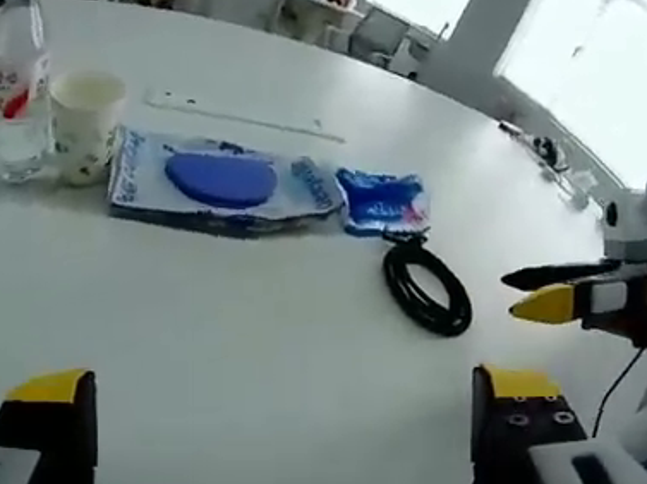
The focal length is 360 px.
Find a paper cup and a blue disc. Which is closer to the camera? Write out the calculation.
Paper cup: at (88, 98), depth ≈ 25.4 cm
Blue disc: at (229, 182), depth ≈ 33.1 cm
Depths: 25.4 < 33.1
Answer: paper cup
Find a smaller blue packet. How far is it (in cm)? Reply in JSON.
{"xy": [381, 201], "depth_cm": 40.9}
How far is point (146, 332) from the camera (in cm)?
20.9
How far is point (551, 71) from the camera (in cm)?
190.3
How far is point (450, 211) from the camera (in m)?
0.49
